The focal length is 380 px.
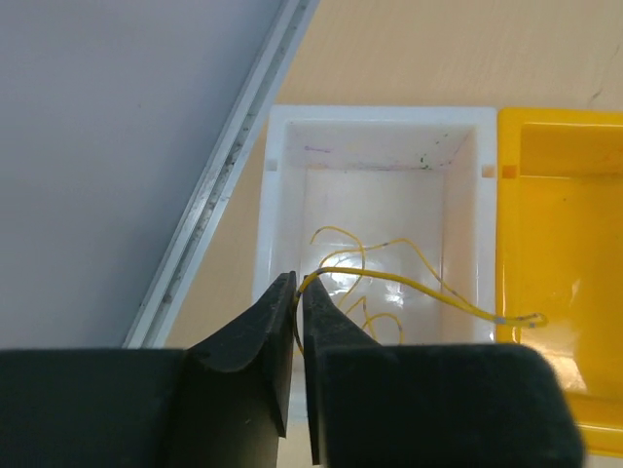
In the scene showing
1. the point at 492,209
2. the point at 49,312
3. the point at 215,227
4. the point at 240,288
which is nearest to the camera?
the point at 492,209

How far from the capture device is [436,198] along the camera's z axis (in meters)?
0.265

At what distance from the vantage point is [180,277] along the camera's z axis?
1.003 feet

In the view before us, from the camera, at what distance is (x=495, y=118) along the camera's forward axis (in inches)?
7.57

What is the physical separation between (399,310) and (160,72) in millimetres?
221

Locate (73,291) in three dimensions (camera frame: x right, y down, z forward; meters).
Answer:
(-0.153, 0.033, 0.240)

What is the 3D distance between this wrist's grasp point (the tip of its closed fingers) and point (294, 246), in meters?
0.097

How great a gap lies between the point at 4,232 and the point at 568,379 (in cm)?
32.9

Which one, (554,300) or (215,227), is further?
(215,227)

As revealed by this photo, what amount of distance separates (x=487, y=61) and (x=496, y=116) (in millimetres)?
113

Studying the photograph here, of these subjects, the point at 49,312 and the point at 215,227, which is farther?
the point at 215,227

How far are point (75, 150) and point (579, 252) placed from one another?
31.2 centimetres

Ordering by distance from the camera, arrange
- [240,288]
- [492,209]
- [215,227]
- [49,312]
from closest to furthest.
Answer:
[492,209] < [49,312] < [240,288] < [215,227]

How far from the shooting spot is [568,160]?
225 mm

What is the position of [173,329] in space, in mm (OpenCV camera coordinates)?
(-104, 66, 280)

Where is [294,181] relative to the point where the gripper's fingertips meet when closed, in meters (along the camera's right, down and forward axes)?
(-0.006, -0.052, 0.087)

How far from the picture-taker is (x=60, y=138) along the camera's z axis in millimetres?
195

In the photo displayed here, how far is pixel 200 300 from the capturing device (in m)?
0.279

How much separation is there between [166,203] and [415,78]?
214 millimetres

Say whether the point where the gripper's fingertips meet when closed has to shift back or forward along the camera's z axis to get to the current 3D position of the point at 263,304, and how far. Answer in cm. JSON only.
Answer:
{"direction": "back", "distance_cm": 4.0}

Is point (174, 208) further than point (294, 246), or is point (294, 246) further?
point (174, 208)

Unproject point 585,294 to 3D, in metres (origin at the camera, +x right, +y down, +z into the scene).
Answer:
(0.175, 0.036, 0.243)

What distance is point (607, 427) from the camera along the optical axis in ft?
0.638

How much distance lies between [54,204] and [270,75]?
198 mm

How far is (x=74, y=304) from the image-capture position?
0.246 metres

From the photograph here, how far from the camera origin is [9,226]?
0.609 ft

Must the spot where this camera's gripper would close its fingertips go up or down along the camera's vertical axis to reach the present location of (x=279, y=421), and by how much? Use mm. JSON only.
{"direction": "down", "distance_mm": 20}
